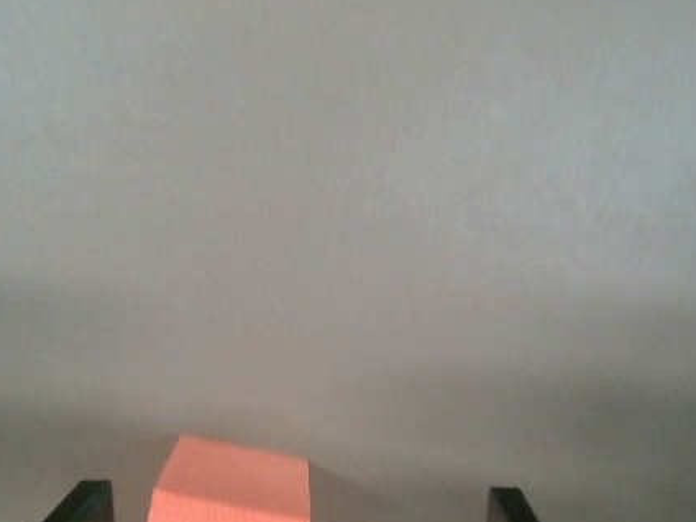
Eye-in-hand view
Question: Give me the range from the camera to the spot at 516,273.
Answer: The distance from the camera to the spot at 516,273 comes out to 0.297 m.

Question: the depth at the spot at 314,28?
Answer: Relative to the camera, the spot at 314,28 sits at a depth of 0.281 m.

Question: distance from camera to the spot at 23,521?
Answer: Relative to the camera, the spot at 23,521 sits at a depth of 0.283 m.

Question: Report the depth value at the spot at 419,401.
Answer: From the viewpoint of this photo, the spot at 419,401 is 0.296 m away.

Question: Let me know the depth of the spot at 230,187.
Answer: The spot at 230,187 sits 0.282 m from the camera.

